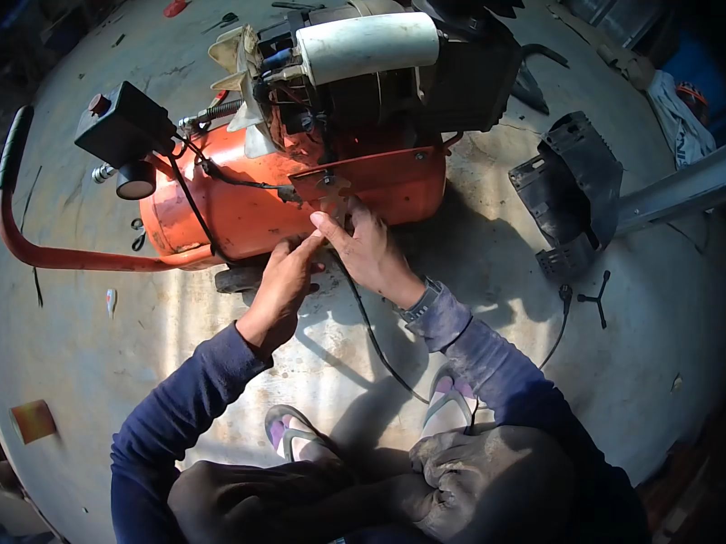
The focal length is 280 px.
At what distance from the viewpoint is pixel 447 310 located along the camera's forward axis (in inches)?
11.19

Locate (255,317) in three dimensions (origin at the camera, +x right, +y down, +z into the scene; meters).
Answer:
(-0.095, 0.041, 0.234)

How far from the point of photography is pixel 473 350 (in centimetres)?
28.5

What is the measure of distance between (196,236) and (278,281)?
190 mm

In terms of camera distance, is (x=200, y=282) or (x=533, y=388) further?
(x=200, y=282)

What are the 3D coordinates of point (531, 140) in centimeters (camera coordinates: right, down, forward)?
(47.3, -36.7, 61.1)

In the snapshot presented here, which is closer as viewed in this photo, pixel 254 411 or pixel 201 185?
pixel 201 185

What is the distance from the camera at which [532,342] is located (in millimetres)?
553

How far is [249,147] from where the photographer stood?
226mm

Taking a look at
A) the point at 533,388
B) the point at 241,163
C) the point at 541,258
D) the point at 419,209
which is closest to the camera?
the point at 533,388

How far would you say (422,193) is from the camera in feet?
1.196

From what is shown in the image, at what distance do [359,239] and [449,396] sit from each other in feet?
1.274

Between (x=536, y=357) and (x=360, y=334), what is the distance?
1.393 feet

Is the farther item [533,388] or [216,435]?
[216,435]

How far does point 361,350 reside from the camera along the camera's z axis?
54.9 centimetres

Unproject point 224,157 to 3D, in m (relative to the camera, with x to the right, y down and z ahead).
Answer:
(-0.178, -0.153, 0.312)

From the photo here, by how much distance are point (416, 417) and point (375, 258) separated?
417mm

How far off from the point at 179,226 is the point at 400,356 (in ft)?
1.513

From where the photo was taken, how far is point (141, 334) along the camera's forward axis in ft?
1.839

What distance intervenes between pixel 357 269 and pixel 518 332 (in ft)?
1.539

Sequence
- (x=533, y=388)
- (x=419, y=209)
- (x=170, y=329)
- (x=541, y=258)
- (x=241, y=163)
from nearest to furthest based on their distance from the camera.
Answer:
(x=533, y=388)
(x=241, y=163)
(x=419, y=209)
(x=541, y=258)
(x=170, y=329)

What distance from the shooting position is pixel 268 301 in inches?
9.45

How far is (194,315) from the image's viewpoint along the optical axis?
0.563 meters
